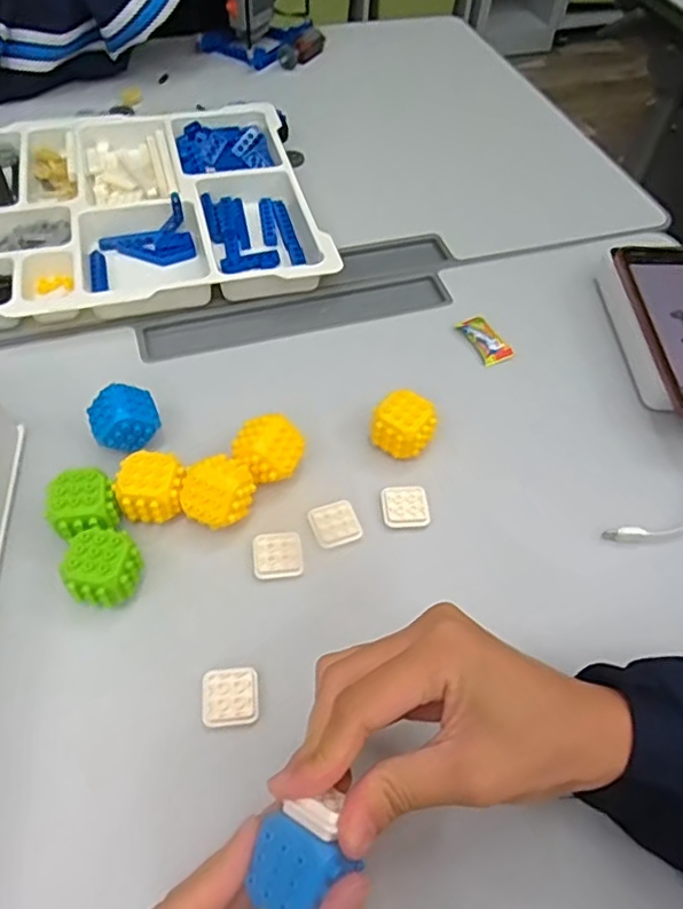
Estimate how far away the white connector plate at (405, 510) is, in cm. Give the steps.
Opposite edges: (381, 507), (429, 507)
Actual span: about 3.0 cm
Apparent span = 429 - 381 = 48 px
Focal length: about 660 px
Distance = focal length * actual span / apparent span = 660 * 3.0 / 48 = 41.2 cm
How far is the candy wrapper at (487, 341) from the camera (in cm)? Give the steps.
Opposite edges: (467, 319), (502, 362)
Actual span: about 4.2 cm
Apparent span = sqrt((502 - 467)^2 + (362 - 319)^2) = 55 px
Distance = focal length * actual span / apparent span = 660 * 4.2 / 55 = 50.4 cm
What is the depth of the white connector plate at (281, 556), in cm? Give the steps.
Opposite edges: (252, 556), (303, 556)
Actual span: about 2.9 cm
Apparent span = 303 - 252 = 51 px
Distance = focal length * actual span / apparent span = 660 * 2.9 / 51 = 37.5 cm
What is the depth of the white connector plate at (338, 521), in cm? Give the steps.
Opposite edges: (312, 532), (357, 518)
Actual span: about 2.8 cm
Apparent span = sqrt((357 - 312)^2 + (532 - 518)^2) = 47 px
Distance = focal length * actual span / apparent span = 660 * 2.8 / 47 = 39.3 cm
